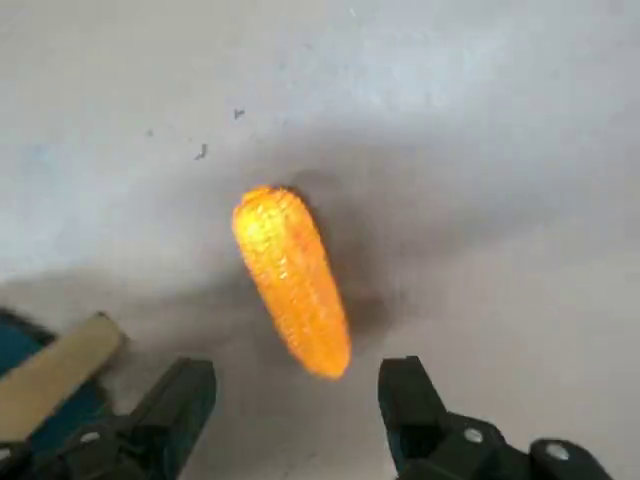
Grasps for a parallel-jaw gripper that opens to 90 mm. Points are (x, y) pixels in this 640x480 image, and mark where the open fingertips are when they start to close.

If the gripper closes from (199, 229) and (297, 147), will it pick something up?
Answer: No

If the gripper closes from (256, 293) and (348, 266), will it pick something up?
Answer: Yes

